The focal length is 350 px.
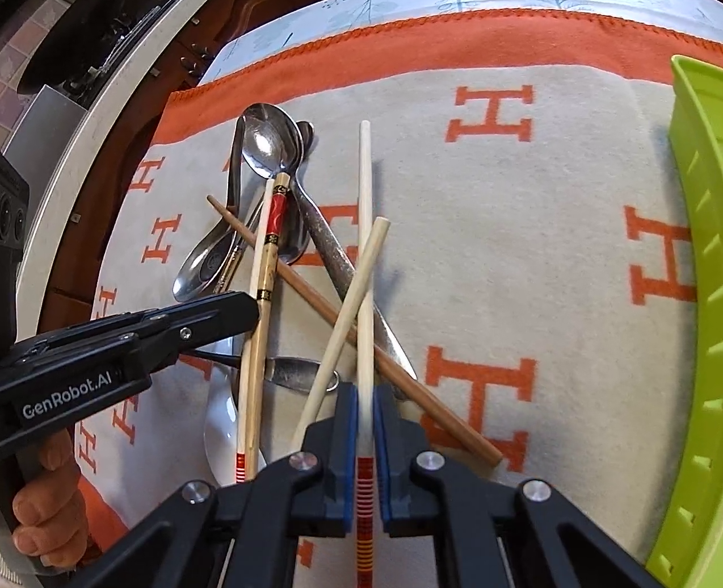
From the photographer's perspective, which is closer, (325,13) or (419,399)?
(419,399)

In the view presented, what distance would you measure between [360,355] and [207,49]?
22.63 inches

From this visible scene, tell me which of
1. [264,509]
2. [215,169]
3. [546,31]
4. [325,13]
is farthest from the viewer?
[325,13]

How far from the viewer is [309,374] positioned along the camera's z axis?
0.156 metres

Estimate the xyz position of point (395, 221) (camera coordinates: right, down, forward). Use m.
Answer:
(0.016, -0.035, 0.163)

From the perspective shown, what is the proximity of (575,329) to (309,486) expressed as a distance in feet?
0.358

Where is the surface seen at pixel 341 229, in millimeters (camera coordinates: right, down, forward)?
(-10, -33, 175)

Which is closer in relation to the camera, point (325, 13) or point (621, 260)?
point (621, 260)

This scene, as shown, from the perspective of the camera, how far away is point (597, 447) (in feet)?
0.323

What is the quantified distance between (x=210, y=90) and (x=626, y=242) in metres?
0.390

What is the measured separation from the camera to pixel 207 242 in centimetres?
21.2

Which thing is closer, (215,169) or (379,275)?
(379,275)

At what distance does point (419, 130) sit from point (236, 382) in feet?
0.541

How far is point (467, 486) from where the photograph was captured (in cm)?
6.4

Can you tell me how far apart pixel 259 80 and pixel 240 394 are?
0.272m

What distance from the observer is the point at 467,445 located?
120mm

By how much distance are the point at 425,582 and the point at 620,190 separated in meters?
0.191

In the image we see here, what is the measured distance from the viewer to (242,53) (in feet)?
1.082

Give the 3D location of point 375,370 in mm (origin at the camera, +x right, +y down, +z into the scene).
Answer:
(6, 32, 143)

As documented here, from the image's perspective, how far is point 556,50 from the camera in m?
0.149

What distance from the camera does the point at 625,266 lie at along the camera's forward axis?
0.365ft

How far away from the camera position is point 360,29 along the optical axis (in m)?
0.227

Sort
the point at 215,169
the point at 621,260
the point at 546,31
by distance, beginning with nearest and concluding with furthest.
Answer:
the point at 621,260 → the point at 546,31 → the point at 215,169
